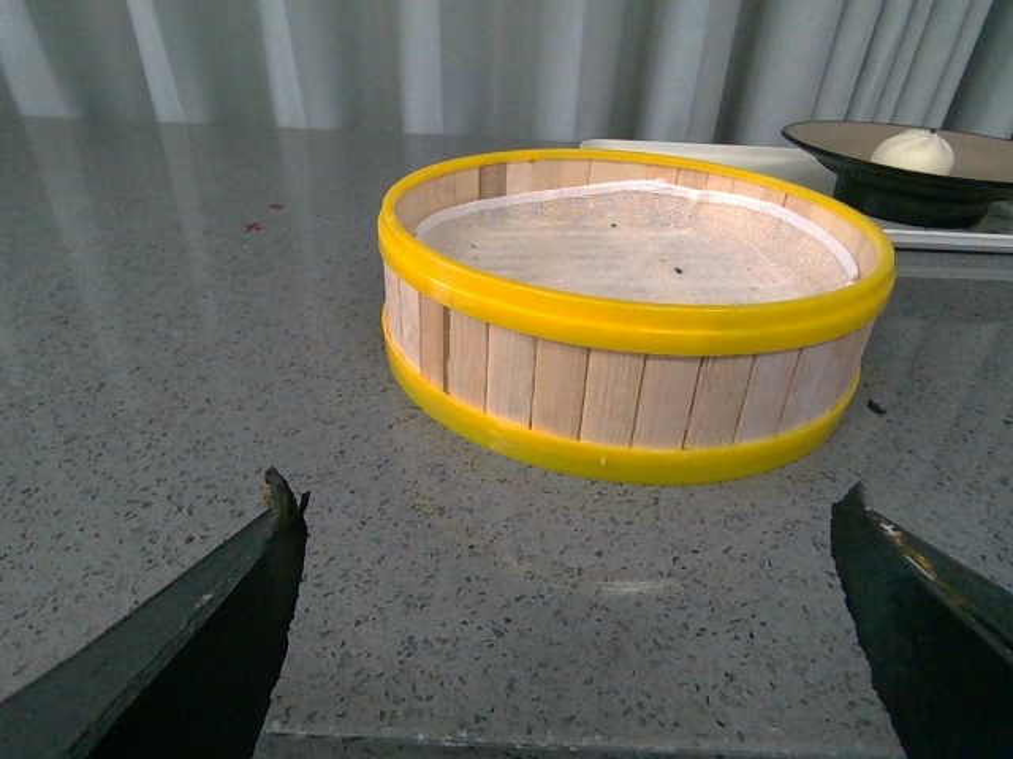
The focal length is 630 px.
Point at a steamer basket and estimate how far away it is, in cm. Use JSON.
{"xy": [603, 388], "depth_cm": 20.7}
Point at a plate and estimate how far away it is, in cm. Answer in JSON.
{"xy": [891, 193], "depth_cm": 45.6}
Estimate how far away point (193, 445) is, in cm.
23.1
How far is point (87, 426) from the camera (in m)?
0.238
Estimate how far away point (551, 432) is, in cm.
22.2
